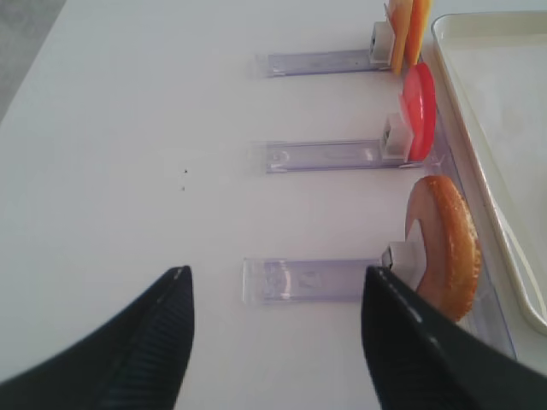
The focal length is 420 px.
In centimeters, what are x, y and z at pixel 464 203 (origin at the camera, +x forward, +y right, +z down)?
(24.9, 11.2, 1.0)

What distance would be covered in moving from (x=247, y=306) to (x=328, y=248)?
8.0 cm

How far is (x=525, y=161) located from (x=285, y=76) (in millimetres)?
254

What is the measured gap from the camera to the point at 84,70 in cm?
50.4

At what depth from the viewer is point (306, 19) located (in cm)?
53.5

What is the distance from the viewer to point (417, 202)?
28.9cm

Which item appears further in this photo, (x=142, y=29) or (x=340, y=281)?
(x=142, y=29)

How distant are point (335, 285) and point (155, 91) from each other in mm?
297

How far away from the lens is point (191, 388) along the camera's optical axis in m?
0.29

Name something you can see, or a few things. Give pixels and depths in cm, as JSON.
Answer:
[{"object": "white table", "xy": [127, 128], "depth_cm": 44.1}]

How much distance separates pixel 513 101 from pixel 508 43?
0.09 metres

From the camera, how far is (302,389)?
285 mm

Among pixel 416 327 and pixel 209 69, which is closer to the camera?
pixel 416 327

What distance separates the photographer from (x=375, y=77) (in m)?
0.46

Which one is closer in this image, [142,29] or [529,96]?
[529,96]

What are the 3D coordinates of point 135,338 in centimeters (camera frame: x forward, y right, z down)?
(7.9, -2.6, 2.9)

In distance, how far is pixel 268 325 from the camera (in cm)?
31.1

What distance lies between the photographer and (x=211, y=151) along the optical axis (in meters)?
0.41
